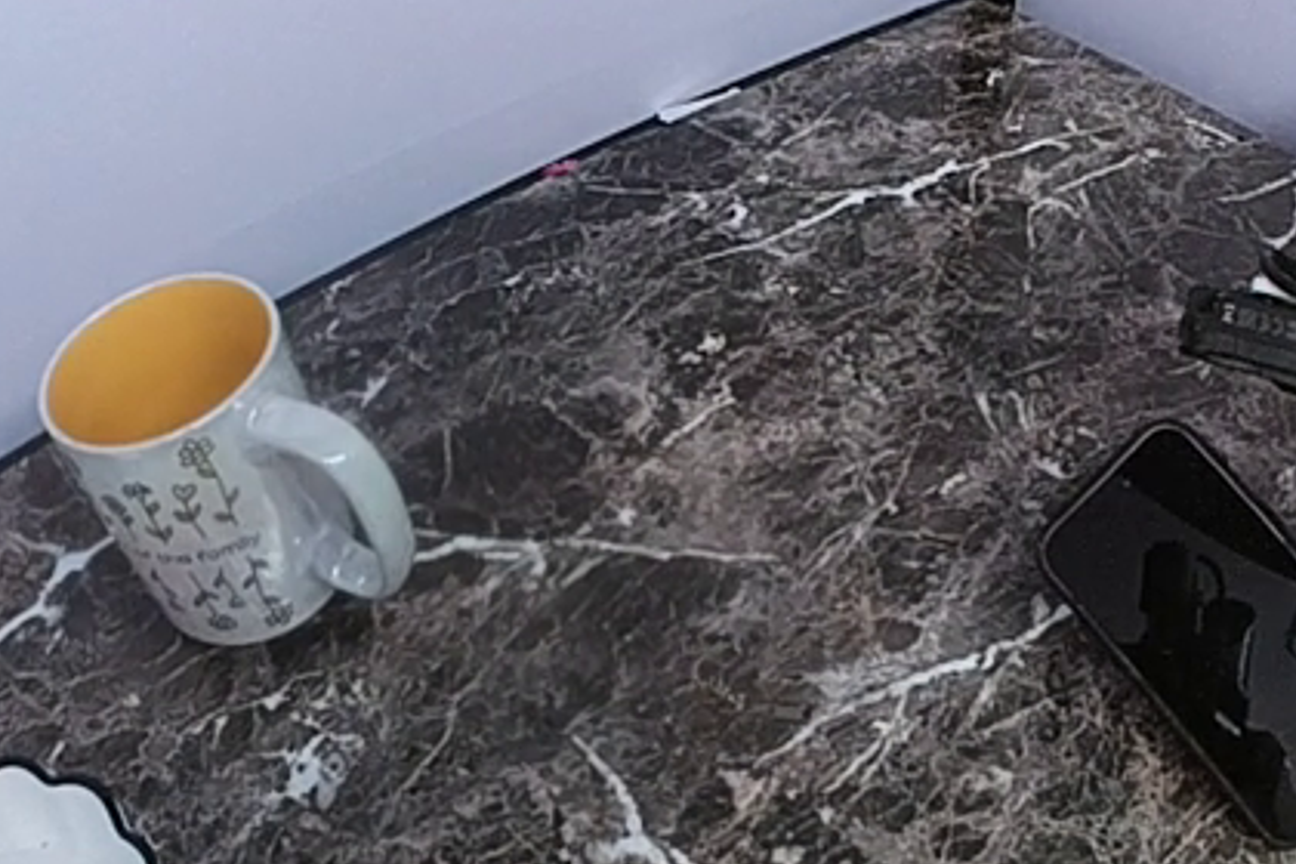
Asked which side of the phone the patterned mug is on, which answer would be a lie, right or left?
right

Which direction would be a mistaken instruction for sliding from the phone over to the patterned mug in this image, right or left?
right

